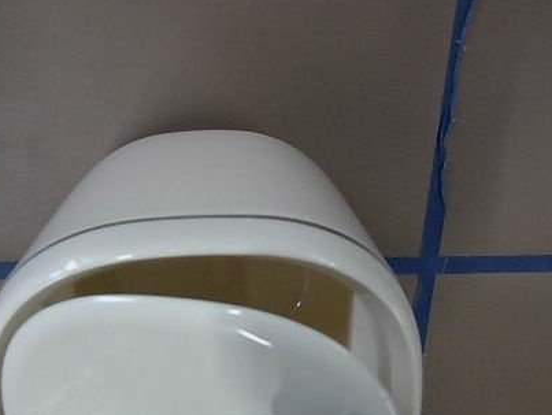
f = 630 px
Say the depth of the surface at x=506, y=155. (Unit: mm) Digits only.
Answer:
300
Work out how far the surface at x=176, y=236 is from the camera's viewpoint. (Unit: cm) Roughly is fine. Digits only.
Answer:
16
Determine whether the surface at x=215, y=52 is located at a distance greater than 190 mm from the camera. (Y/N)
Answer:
Y.
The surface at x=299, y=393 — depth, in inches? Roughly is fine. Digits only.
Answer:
6
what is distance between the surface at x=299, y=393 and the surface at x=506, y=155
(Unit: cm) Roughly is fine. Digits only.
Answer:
19
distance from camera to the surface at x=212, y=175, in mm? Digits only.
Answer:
206
